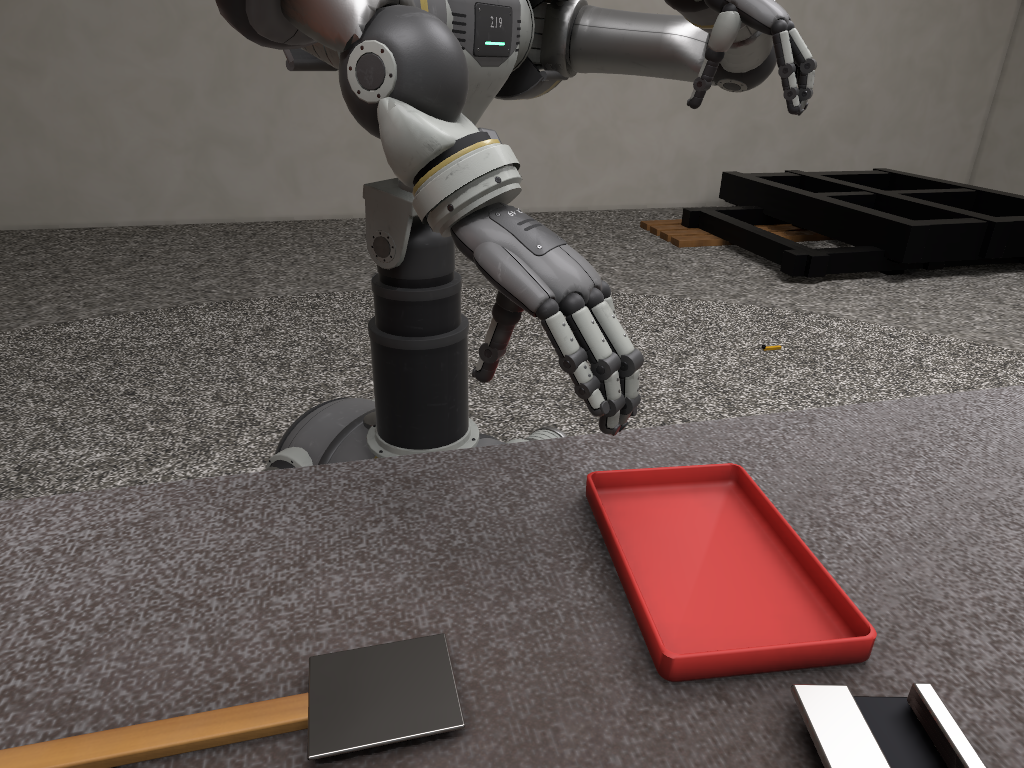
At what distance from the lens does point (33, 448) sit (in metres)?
2.261

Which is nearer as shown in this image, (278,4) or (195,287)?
(278,4)

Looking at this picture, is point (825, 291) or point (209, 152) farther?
point (209, 152)

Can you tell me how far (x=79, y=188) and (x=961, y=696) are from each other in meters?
5.926

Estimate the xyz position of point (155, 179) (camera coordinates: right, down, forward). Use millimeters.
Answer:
(-2641, -1515, 5088)

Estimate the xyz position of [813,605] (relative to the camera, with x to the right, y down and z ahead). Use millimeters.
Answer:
(223, 164, 508)

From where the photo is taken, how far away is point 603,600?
1.689 feet

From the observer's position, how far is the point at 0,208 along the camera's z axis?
4922mm

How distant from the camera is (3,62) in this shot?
4.577 metres

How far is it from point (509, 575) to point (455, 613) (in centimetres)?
5.7

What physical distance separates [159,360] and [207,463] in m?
0.967

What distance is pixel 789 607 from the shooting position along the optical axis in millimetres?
506

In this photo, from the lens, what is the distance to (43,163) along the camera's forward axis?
4.872 metres

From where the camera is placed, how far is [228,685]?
1.442 ft

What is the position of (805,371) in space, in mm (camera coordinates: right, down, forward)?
(1256, -53, 2938)

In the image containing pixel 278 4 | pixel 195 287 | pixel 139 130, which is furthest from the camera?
pixel 139 130

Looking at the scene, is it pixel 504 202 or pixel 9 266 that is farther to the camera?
pixel 9 266

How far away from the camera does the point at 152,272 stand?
4094mm

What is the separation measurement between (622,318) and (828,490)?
9.502 feet

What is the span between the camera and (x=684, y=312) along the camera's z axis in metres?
3.605

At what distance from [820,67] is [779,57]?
20.903 feet

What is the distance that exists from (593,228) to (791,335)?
2.382m

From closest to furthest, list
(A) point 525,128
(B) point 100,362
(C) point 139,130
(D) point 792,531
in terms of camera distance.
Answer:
(D) point 792,531 < (B) point 100,362 < (C) point 139,130 < (A) point 525,128
